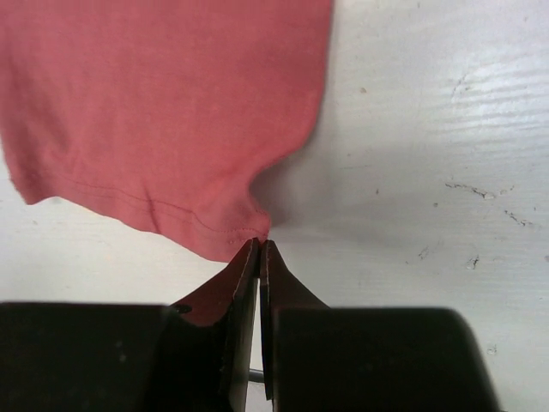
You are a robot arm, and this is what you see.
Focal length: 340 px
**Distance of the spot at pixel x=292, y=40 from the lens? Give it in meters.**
0.126

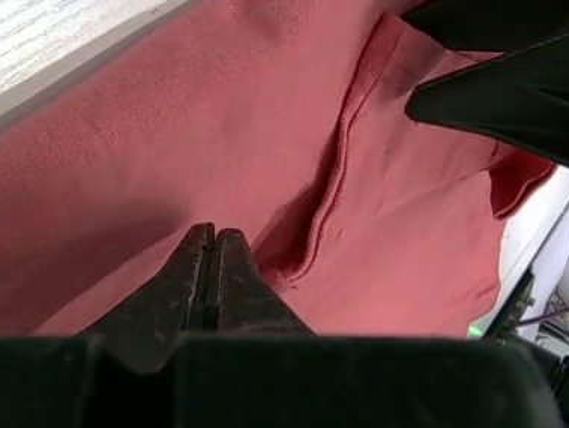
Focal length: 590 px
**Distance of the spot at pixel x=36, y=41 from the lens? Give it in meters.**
0.110

